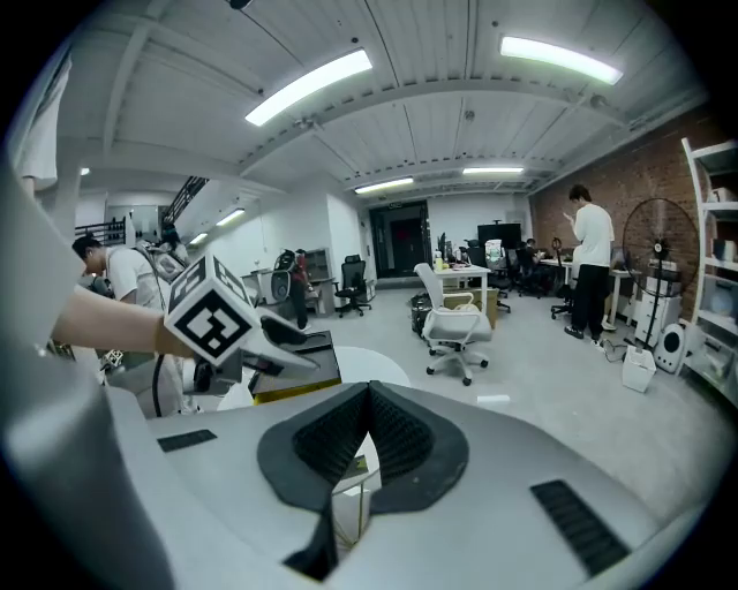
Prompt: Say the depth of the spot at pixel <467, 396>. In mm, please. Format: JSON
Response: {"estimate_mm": 1001}

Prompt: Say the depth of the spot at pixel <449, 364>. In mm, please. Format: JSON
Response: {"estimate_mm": 1380}

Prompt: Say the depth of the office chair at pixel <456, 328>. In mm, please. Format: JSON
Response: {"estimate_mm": 1081}

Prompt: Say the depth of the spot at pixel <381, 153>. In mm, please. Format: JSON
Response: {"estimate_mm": 2528}

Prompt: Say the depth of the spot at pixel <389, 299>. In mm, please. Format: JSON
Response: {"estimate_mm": 3827}

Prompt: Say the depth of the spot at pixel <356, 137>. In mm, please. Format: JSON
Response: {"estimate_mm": 2043}

